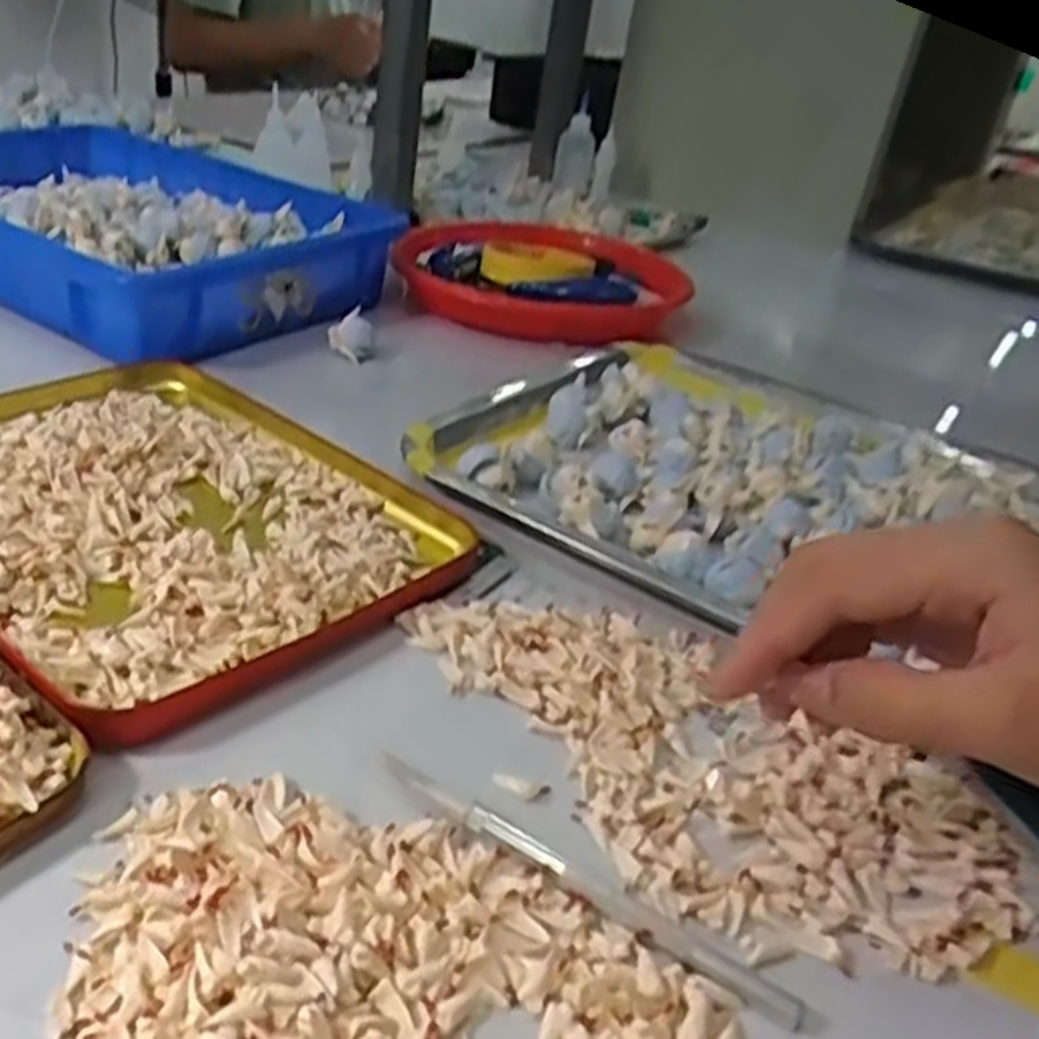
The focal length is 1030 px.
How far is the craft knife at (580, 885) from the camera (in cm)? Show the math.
Edge pixels: (381, 755), (801, 1018)
Physical size parallel to the image plane ≈ 14.6 cm
Size in the image = √((801 − 381)² + (1018 − 755)²) = 496 px
Distance = focal length × physical size ÷ size in the image = 1030 × 14.6 ÷ 496 = 30.3 cm
